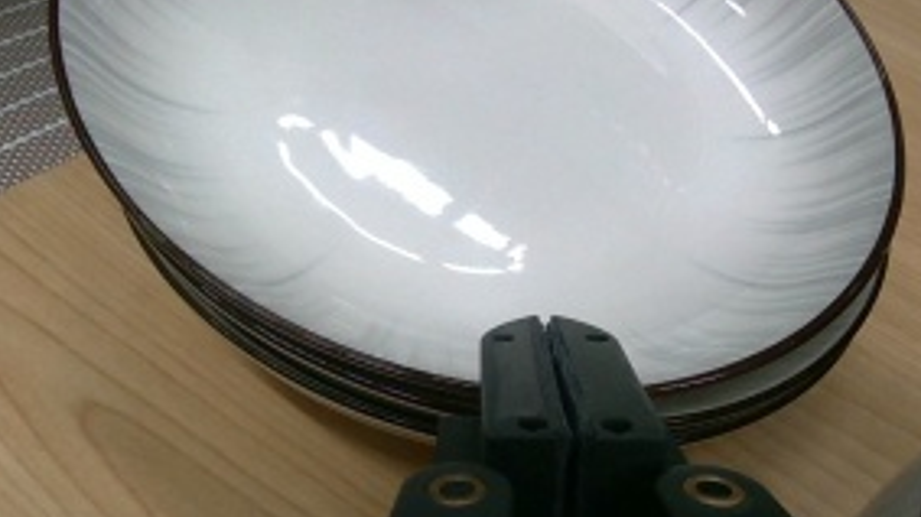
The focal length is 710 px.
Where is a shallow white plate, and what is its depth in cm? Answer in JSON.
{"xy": [450, 144], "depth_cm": 18.9}
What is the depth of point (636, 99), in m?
0.205
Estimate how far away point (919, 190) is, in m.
0.240
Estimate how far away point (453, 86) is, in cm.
19.5
